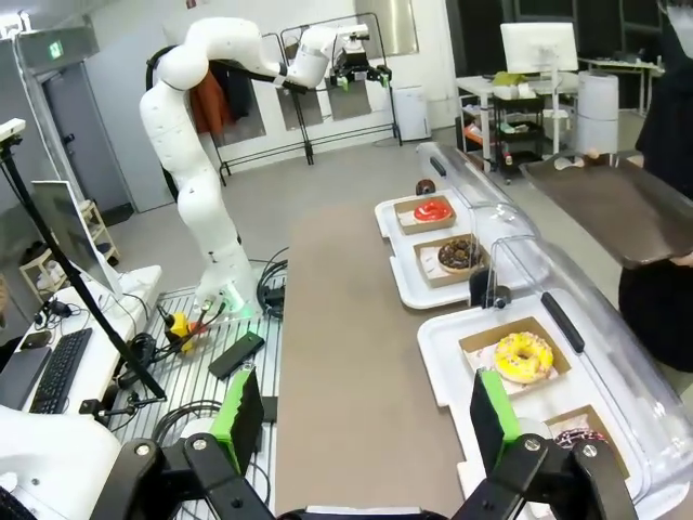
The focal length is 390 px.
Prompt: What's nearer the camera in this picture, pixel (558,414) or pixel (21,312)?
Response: Pixel (558,414)

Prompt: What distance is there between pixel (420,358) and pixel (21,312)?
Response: 2.79 m

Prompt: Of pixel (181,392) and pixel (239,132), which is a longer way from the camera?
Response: Pixel (239,132)

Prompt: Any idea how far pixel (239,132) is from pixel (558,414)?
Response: 4.12 m

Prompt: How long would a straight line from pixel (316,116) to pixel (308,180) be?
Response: 0.92 m

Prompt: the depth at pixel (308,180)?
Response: 3.57 m

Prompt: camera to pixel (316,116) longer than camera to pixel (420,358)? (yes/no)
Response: Yes

